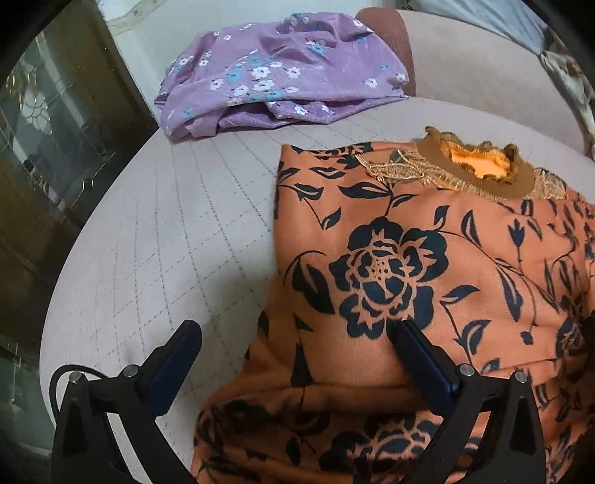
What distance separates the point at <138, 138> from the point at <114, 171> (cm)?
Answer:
18.3
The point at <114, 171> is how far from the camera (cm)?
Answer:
61.9
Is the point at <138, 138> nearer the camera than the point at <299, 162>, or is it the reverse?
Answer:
point at <299, 162>
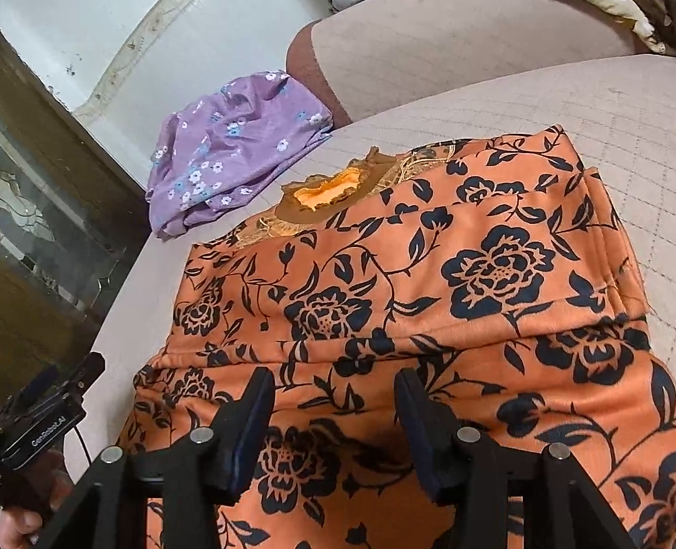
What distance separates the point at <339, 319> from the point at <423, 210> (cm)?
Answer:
11.8
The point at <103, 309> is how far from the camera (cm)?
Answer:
90.5
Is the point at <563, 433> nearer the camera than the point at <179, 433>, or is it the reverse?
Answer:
point at <563, 433>
